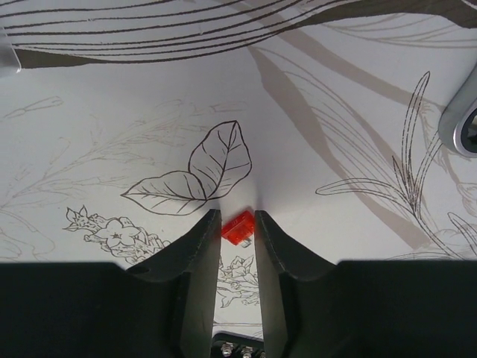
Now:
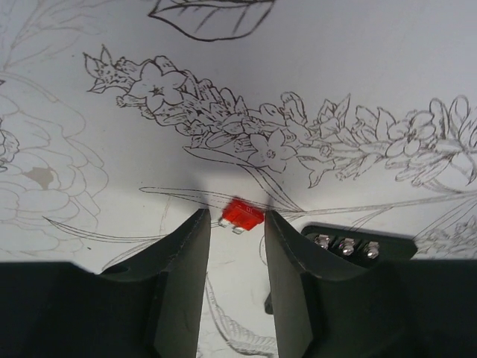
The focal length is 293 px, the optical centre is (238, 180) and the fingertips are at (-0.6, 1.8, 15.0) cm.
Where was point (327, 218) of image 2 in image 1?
[234, 329]
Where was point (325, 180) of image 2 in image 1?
[233, 304]
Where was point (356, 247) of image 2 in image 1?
[254, 354]
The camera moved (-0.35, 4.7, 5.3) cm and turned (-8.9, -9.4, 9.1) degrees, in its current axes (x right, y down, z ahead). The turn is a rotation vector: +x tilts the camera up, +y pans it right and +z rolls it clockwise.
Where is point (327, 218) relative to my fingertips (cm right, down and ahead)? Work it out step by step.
Match in image 1: (234, 329)
Lens distortion: small
Without the rotation = (234, 329) rotated by (8.9, 9.4, -9.1) degrees = (300, 273)
Parallax in y = 273 - 218 = 55 px
Pixels from centre = 273 - 180 = 93 px
Depth = (focal length × move down - pixels from centre × move ahead) / parallax = (293 × 4.7 - 93 × 5.3) / 55 = (1377.1 - 492.9) / 55 = 884.2 / 55 = 16.1 cm
Right of the camera = (x - centre x) × depth / focal length = (327 - 238) × 16.1 / 293 = 4.9 cm
Down from the camera = (y - centre y) × depth / focal length = (218 - 180) × 16.1 / 293 = 2.1 cm
Offset = (right, down, depth) - fingertips = (4.9, 2.1, 16.1) - (-0.6, 1.8, 15.0) = (5.5, 0.3, 1.1) cm
Between the fingers? no
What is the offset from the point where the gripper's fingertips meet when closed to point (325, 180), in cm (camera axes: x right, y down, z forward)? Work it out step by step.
Match in image 1: (233, 304)
Lens distortion: small
Without the rotation = (233, 304) rotated by (8.9, 9.4, -9.1) degrees = (296, 250)
Parallax in y = 250 - 180 = 70 px
Pixels from centre = 250 - 180 = 70 px
Depth = (focal length × move down - pixels from centre × move ahead) / parallax = (293 × 4.7 - 70 × 5.3) / 70 = (1377.1 - 371) / 70 = 1006.1 / 70 = 14.4 cm
Right of the camera = (x - centre x) × depth / focal length = (325 - 238) × 14.4 / 293 = 4.3 cm
Down from the camera = (y - centre y) × depth / focal length = (180 - 180) × 14.4 / 293 = 0.0 cm
Offset = (right, down, depth) - fingertips = (4.3, 0.0, 14.4) - (-0.6, 1.8, 15.0) = (4.9, -1.8, -0.6) cm
Between the fingers? maybe
